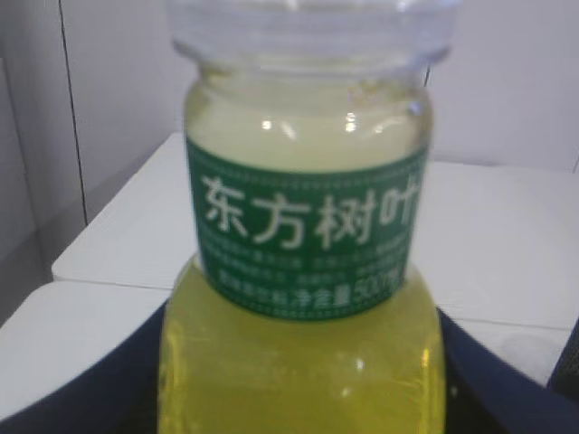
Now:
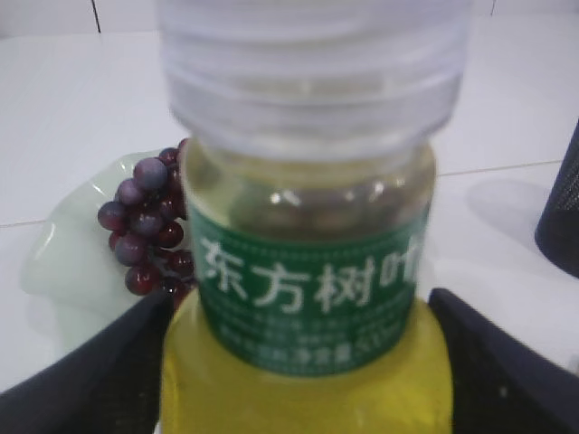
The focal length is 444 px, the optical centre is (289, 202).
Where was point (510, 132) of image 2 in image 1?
[553, 292]
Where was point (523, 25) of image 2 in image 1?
out of view
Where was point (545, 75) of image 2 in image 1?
out of view
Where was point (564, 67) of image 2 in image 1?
out of view
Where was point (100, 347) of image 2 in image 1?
on the gripper
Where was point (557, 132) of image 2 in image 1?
out of view
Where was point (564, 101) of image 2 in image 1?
out of view
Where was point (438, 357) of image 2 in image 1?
on the gripper
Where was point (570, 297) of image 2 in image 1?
out of view
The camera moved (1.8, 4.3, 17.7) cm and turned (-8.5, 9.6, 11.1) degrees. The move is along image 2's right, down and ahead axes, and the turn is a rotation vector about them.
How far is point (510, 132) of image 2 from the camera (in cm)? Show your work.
Match in image 1: (553, 292)
Lens distortion: small
Without the rotation = (553, 292) rotated by (8.5, -9.6, -11.1) degrees = (464, 180)
Shift in y = 180 - 132 = 48 px
Pixels from centre = 180 - 202 = -22 px
Depth = (focal length · move down - pixels from centre · move ahead) / shift = (444 · 4.3 - (-22) · 17.7) / 48 = (1909.2 - (-389.4)) / 48 = 2298.6 / 48 = 47.9 cm
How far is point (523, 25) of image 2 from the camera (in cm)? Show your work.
Match in image 1: out of view, so can't triangulate
Depth by eye ≈ 89.0 cm
